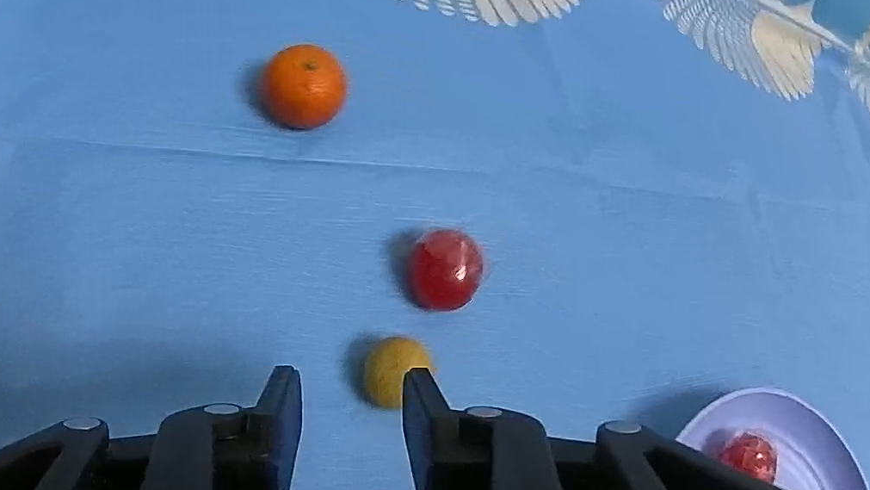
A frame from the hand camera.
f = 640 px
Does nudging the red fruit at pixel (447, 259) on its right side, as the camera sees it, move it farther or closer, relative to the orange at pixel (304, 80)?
Closer.
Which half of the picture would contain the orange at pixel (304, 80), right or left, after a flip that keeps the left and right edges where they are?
Left.
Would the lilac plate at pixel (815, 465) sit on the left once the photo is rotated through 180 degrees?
Yes.
